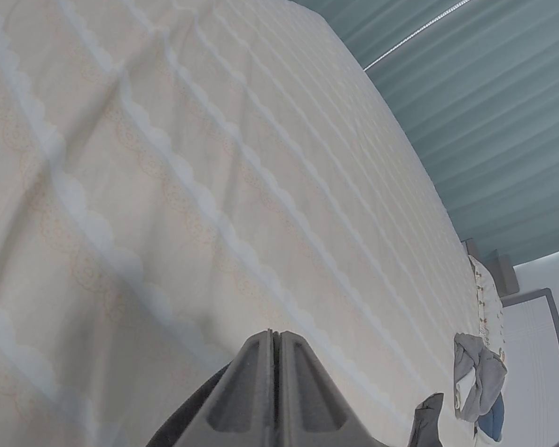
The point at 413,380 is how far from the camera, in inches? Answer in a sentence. From where the picture was taken, the point at 413,380 is about 12.7 in away.
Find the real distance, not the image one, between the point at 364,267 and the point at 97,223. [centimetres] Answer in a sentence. The actual distance between the point at 364,267 and the point at 97,223 is close to 30.0 cm.
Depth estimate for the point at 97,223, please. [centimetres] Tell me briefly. The depth of the point at 97,223 is 12.4 cm.
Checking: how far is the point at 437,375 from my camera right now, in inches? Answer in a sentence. Along the camera's viewing axis, the point at 437,375 is 15.8 in out.
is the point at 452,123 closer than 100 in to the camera yes
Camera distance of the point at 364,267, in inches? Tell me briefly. The depth of the point at 364,267 is 12.5 in.
